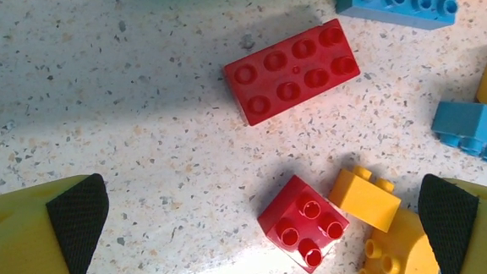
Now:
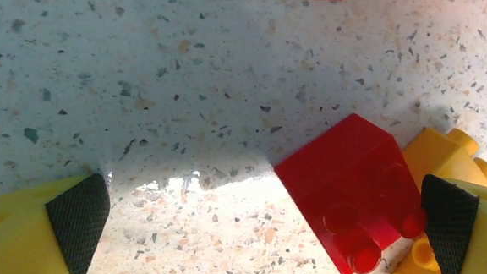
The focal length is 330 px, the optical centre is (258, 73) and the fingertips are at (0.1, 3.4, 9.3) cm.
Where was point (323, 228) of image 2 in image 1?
[283, 244]
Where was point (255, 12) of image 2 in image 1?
[220, 138]
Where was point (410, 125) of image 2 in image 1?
[331, 170]
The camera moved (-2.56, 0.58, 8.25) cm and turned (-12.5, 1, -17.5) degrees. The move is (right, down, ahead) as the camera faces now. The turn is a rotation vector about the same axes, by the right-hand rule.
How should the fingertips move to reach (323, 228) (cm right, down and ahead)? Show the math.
In image 1: (283, 244)
Lens distortion: small
With the camera's turn undone = (283, 244) rotated by (12.5, -1, 17.5) degrees = (238, 161)
Parallax in x = 238 - 323 = -85 px
Pixels from centre = 238 - 258 = -20 px
Depth = (focal length * move right - pixels from centre * move ahead) / parallax = (330 * (-2.56) - (-20) * 8.25) / (-85) = (-844.8 - (-165)) / (-85) = -679.8 / (-85) = 8.0 cm
Right of the camera = (x - centre x) * depth / focal length = (323 - 258) * 8.0 / 330 = 1.6 cm
Down from the camera = (y - centre y) * depth / focal length = (228 - 73) * 8.0 / 330 = 3.8 cm
From the fingertips = (right, down, depth) - fingertips = (1.6, 3.8, 8.0) - (0.1, 3.4, 9.3) = (1.5, 0.4, -1.3) cm
Is that point where the fingertips would close? yes
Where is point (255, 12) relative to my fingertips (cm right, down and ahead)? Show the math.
In image 1: (220, 138)
Lens distortion: small
With the camera's turn undone = (220, 138) rotated by (12.5, -1, 17.5) degrees = (208, 51)
Parallax in x = 208 - 255 = -47 px
Pixels from centre = 208 - 258 = -50 px
Depth = (focal length * move right - pixels from centre * move ahead) / parallax = (330 * (-2.56) - (-50) * 8.25) / (-47) = (-844.8 - (-412.5)) / (-47) = -432.3 / (-47) = 9.2 cm
Right of the camera = (x - centre x) * depth / focal length = (255 - 258) * 9.2 / 330 = -0.1 cm
Down from the camera = (y - centre y) * depth / focal length = (12 - 73) * 9.2 / 330 = -1.7 cm
From the fingertips = (right, down, depth) - fingertips = (-0.1, -1.7, 9.2) - (0.1, 3.4, 9.3) = (-0.2, -5.1, -0.1) cm
Is that point where the fingertips would close? no
